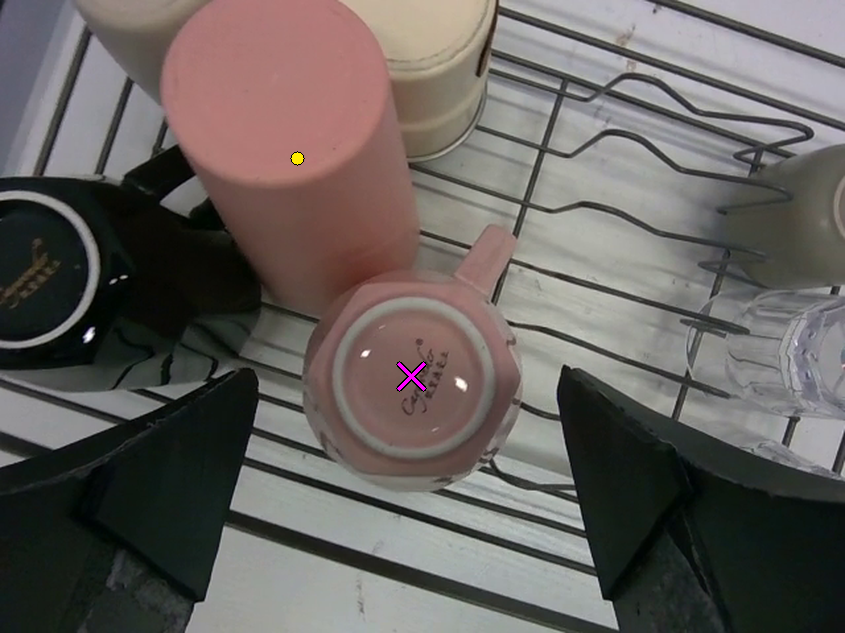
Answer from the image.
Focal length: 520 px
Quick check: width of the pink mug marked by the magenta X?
6.3 cm
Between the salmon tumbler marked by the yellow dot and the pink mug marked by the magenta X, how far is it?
6.7 cm
